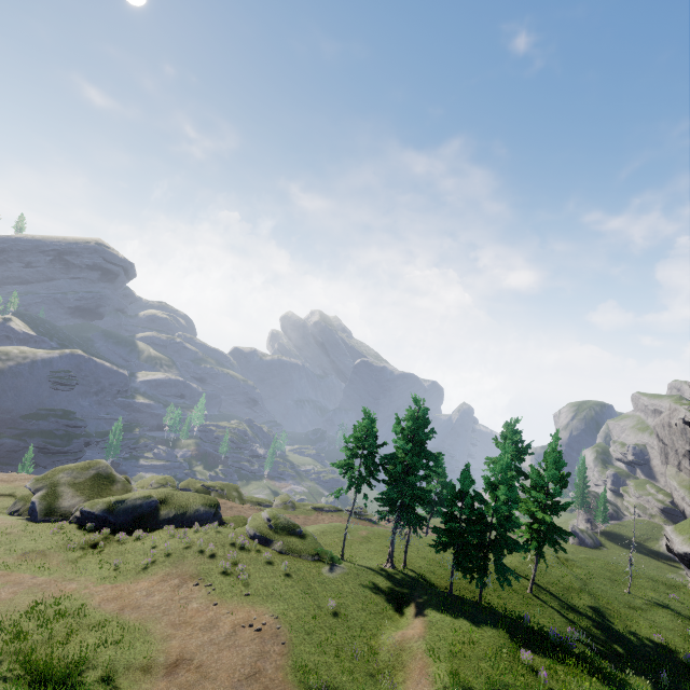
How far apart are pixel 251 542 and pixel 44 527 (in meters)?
18.9

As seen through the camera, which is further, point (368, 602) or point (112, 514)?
point (112, 514)

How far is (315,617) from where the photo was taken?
19.9 m

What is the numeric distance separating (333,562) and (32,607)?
58.6ft

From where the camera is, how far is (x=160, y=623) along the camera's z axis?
1861cm

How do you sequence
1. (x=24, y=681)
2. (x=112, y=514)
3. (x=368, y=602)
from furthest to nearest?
(x=112, y=514) → (x=368, y=602) → (x=24, y=681)

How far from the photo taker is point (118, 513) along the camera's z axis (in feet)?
98.9

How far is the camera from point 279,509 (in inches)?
2394

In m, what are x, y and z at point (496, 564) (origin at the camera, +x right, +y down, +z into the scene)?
(9.80, 14.20, 22.33)

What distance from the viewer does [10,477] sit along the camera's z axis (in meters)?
46.8

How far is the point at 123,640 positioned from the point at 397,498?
18.2m

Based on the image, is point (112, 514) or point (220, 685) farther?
point (112, 514)

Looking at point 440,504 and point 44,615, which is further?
point 440,504

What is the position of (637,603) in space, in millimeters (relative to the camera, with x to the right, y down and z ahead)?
(25864, 22816, 30484)

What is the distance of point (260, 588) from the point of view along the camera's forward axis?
22.1 m

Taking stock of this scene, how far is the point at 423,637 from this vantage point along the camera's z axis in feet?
60.3

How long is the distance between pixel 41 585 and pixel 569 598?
3898 cm

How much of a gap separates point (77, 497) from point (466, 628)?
118 ft

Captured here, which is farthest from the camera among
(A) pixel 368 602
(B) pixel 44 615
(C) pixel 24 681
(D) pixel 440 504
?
(D) pixel 440 504

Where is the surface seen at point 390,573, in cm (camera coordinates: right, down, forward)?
(349, 1738, 2630)

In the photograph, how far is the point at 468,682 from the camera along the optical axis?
15.3 meters

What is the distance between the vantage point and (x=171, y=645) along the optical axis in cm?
1708

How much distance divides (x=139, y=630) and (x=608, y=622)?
33175mm
